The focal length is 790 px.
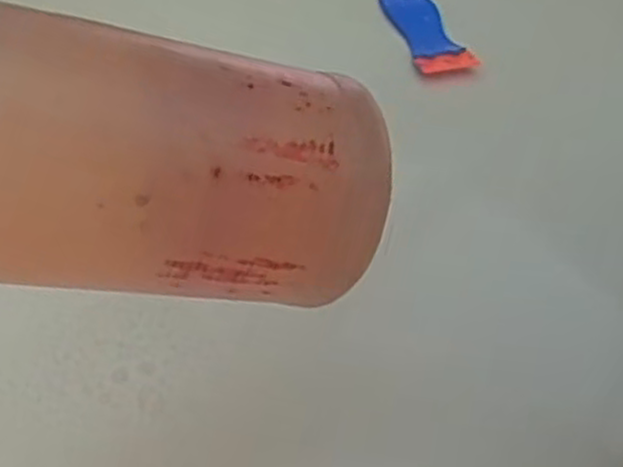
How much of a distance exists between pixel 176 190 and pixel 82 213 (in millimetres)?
27

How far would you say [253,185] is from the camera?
9.28 inches

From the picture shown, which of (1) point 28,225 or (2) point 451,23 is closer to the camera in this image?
(1) point 28,225

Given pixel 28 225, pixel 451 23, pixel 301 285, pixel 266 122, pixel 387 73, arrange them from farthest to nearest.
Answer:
pixel 451 23, pixel 387 73, pixel 301 285, pixel 266 122, pixel 28 225

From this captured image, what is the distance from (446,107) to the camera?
0.519 metres

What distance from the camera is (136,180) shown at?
22.1 cm

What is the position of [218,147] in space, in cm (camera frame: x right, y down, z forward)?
(-2.7, -2.5, 23.1)

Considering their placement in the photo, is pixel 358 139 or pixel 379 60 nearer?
pixel 358 139

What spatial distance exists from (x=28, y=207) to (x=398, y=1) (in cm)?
39.6

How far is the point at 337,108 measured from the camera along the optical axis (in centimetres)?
25.8

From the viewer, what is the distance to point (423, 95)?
511 mm

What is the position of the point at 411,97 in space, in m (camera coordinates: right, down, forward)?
(0.064, -0.088, 0.511)

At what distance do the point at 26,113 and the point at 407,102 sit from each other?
1.110ft

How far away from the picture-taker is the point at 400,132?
0.528 meters

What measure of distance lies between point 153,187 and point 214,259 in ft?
0.107

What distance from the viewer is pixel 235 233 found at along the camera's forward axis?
0.239 meters

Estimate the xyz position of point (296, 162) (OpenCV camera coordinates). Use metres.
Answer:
(-0.005, -0.022, 0.242)

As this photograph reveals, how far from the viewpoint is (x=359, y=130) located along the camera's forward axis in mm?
258

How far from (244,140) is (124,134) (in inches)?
1.39

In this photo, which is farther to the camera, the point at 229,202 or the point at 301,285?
the point at 301,285

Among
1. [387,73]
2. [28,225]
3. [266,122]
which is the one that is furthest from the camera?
[387,73]

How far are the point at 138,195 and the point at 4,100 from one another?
1.71 inches

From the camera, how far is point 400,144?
0.531m
